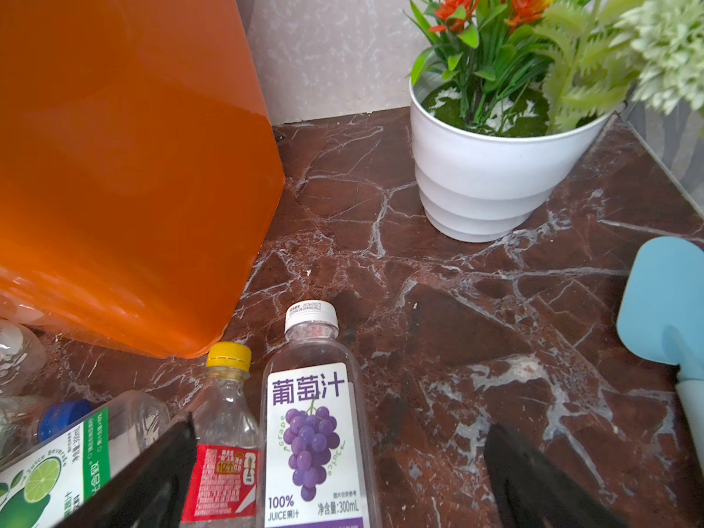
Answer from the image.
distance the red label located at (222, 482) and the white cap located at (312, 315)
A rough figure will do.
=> 10 cm.
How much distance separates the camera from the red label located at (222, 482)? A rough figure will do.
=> 16 cm.
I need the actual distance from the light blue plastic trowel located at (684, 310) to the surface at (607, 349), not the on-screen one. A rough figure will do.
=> 6 cm.
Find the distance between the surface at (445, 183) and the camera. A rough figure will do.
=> 22 cm.
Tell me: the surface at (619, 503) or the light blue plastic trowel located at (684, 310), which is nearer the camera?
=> The surface at (619, 503).
